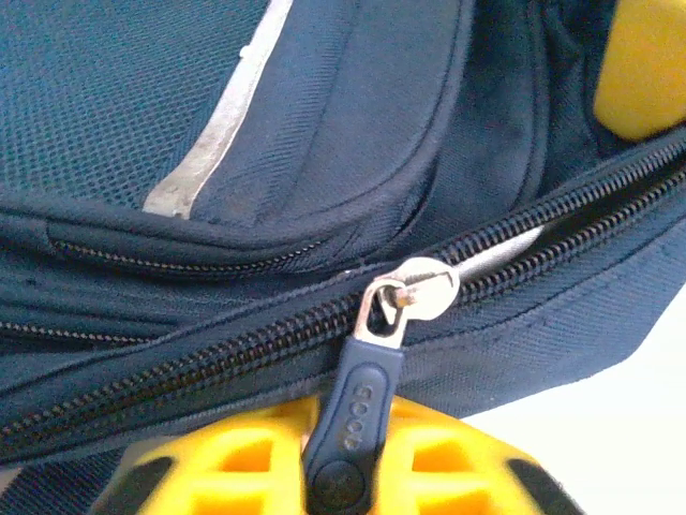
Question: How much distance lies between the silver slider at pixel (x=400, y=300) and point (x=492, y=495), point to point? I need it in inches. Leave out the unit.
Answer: 1.4

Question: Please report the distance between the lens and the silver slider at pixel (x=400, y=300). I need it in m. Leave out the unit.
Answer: 0.084

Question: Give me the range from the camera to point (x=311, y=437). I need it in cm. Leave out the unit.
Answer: 7.7

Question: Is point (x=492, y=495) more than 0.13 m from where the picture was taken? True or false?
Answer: False

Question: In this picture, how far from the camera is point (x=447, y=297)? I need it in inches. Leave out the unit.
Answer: 3.4

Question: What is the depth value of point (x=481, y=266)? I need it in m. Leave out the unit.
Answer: 0.095

